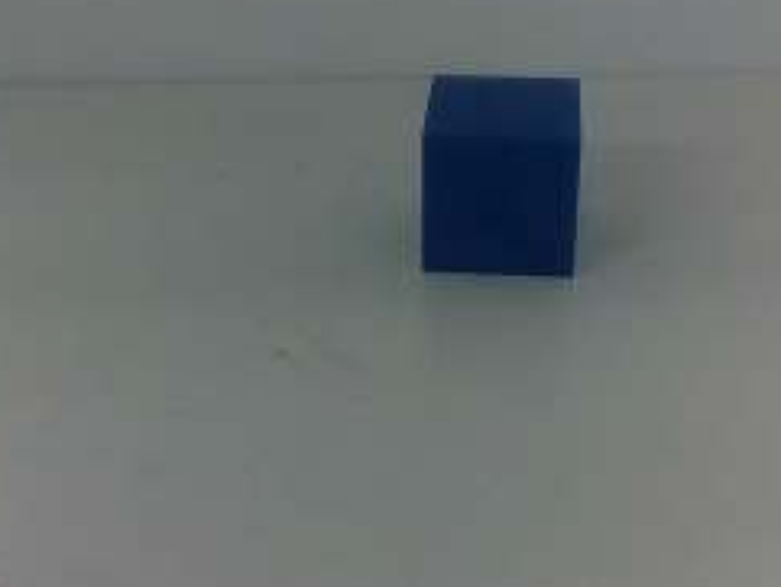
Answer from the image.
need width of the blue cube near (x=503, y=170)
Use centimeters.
5
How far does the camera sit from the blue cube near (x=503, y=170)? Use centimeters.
47
